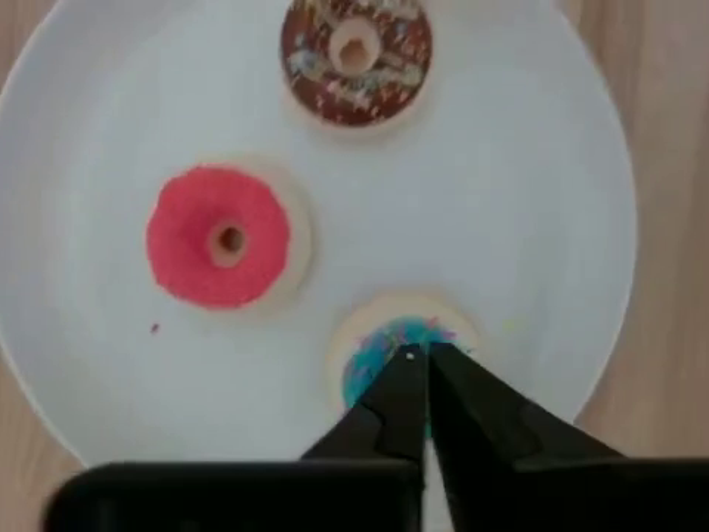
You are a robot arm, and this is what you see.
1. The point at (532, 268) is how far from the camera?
0.153 meters
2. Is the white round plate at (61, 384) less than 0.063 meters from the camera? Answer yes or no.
No
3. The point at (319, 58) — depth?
0.146 meters
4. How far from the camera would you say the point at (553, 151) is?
0.149 meters
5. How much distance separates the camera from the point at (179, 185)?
0.142 meters
